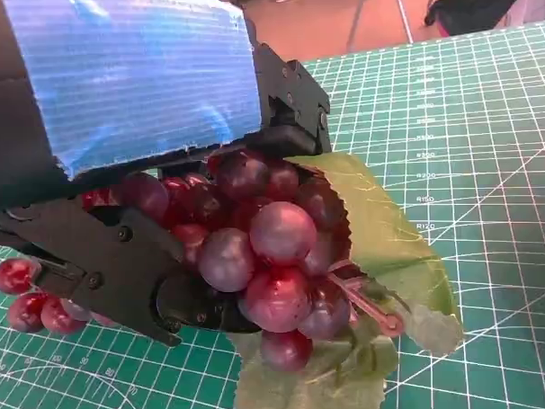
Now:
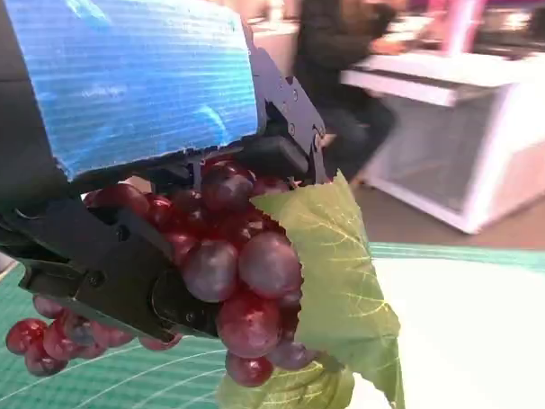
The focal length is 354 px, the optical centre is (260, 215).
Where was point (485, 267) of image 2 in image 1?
out of view
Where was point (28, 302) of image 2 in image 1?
hidden
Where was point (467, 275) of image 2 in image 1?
out of view
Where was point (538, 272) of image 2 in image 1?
out of view
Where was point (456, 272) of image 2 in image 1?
out of view
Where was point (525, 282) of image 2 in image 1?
out of view
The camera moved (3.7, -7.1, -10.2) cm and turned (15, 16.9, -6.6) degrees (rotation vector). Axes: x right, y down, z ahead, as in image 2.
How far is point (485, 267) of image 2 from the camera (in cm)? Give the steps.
Same point in image 1: out of view, so can't triangulate
Depth by eye ~ 36.2 cm
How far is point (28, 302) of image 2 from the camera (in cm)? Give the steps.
Same point in image 1: hidden, so can't triangulate
Depth by eye ~ 33.4 cm
